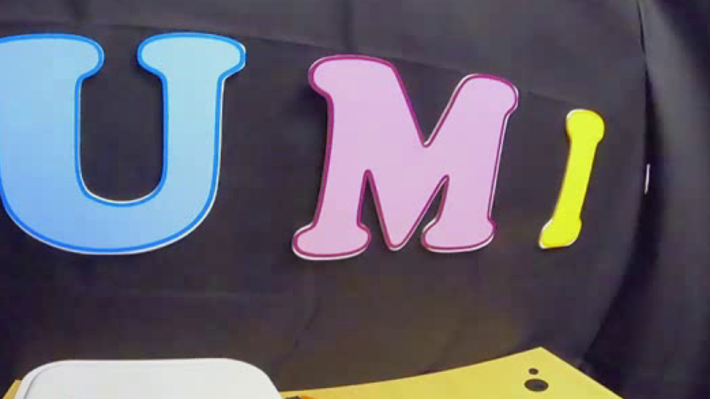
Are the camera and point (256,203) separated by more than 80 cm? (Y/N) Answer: N
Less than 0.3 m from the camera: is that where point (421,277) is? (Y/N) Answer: N
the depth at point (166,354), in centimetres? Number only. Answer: 57.8
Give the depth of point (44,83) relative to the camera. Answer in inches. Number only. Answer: 15.2
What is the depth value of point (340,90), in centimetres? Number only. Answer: 55.6
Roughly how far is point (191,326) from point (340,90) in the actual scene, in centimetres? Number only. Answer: 42.8
